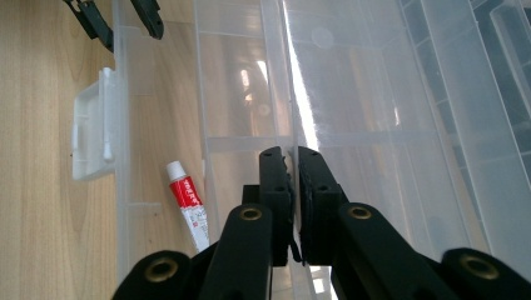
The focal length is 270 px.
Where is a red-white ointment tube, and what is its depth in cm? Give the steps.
Pixel: (182, 185)
Endpoints: (181, 209), (200, 200)
Size in the image = sqrt((200 - 181)^2 + (209 - 200)^2) = 21 px
True size: about 1.8 cm
Depth = focal length * true size / size in the image = 270 * 1.8 / 21 = 23.1 cm
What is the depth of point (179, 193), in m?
0.245
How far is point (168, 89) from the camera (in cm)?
28.9
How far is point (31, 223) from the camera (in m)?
0.222
